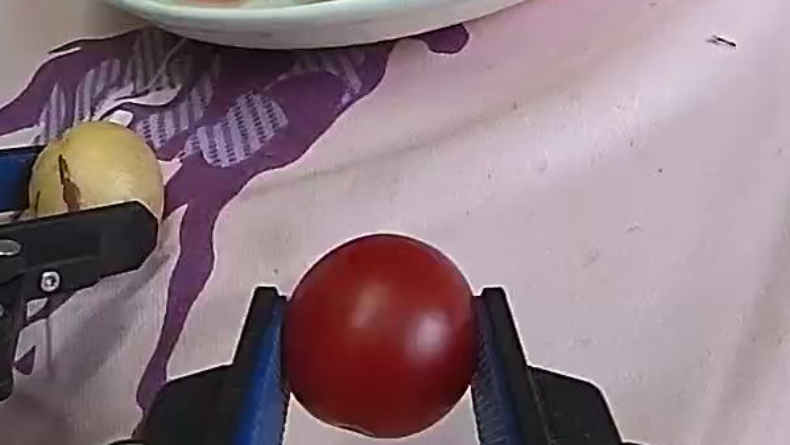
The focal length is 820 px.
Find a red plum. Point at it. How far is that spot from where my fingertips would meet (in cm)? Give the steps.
Where the fingertips would meet: pixel (390, 332), depth ≈ 12.9 cm
Red plum: pixel (380, 332), depth ≈ 10.5 cm
Ahead = object depth − fingertip depth = 10.5 − 12.9 = -2.4 cm
Right of the fingertips ≈ -0.2 cm
Down from the fingertips ≈ -0.7 cm
Straight-line distance = √(ahead² + right² + down²) = √((-2.4)² + (-0.2)² + (-0.7)²) = 2.5 cm
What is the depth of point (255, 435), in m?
0.090
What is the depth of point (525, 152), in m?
0.210
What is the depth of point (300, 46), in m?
0.243
